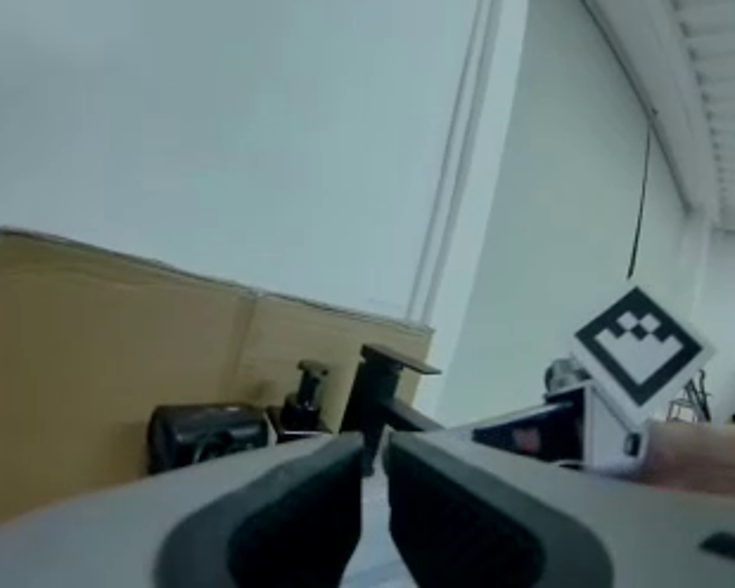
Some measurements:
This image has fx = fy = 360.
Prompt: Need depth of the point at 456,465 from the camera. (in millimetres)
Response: Approximately 88 mm.

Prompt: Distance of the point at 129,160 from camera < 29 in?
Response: Yep

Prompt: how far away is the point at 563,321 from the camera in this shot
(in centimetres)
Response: The point at 563,321 sits about 143.4 cm away.

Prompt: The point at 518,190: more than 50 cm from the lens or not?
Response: Yep

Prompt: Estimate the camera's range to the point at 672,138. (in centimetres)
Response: About 201.0 cm from the camera.

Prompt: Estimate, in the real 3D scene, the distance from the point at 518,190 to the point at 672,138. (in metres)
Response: Looks like 2.141 m.

